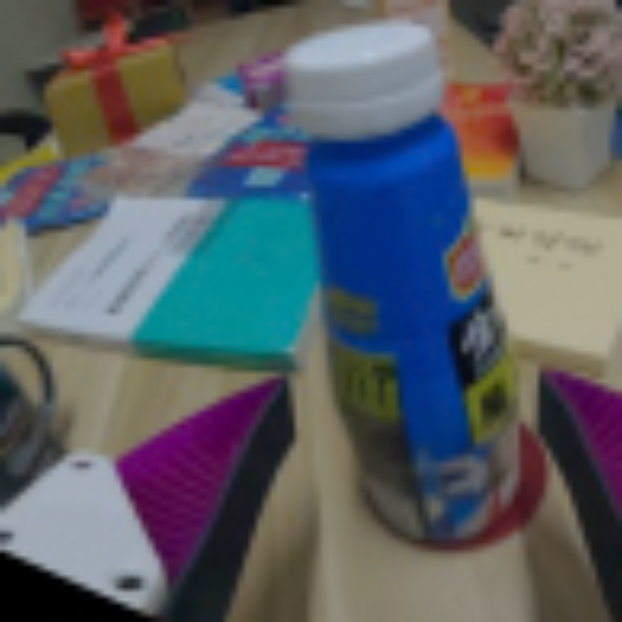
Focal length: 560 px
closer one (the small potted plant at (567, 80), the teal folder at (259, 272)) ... the small potted plant
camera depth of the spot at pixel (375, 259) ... 150 mm
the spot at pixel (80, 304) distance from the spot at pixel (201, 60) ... 839 mm
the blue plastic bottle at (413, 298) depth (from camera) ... 155 mm
